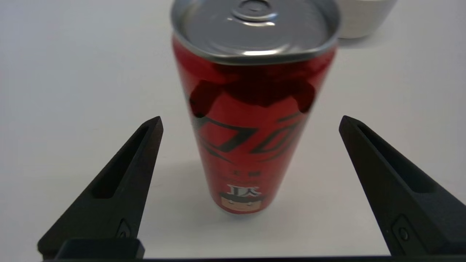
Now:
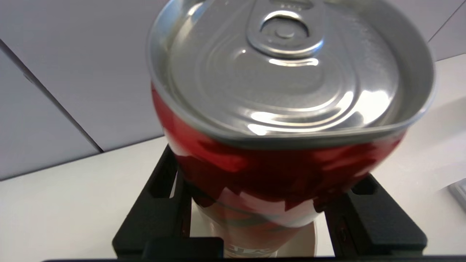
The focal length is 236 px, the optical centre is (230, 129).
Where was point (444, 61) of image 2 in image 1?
out of view
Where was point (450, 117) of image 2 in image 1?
out of view
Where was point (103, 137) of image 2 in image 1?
out of view
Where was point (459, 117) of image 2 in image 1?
out of view
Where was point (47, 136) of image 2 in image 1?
out of view
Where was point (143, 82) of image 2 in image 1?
out of view
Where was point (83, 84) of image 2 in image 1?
out of view
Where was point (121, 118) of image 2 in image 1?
out of view
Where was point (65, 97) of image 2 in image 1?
out of view
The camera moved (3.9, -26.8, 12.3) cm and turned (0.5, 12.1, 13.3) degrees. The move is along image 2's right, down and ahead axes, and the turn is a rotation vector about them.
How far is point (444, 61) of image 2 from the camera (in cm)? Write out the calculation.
In image 1: out of view, so can't triangulate
Estimated depth: about 37.2 cm
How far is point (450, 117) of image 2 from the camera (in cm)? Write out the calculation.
In image 1: out of view, so can't triangulate
Estimated depth: about 31.9 cm
